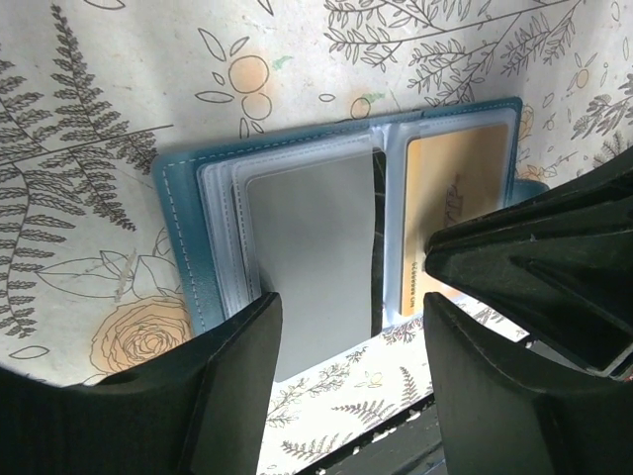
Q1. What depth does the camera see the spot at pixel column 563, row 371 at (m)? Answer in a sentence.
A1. Seen from the camera, the spot at pixel column 563, row 371 lies at a depth of 0.07 m.

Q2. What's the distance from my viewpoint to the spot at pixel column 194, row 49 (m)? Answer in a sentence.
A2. The spot at pixel column 194, row 49 appears at a camera distance of 0.13 m.

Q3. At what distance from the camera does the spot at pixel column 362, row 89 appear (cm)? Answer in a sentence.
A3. The z-distance from the camera to the spot at pixel column 362, row 89 is 15 cm.

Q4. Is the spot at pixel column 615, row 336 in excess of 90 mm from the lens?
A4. yes

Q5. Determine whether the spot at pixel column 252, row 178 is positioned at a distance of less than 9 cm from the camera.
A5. no

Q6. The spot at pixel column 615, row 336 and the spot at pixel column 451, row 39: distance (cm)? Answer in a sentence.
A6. The actual distance between the spot at pixel column 615, row 336 and the spot at pixel column 451, row 39 is close to 13 cm.

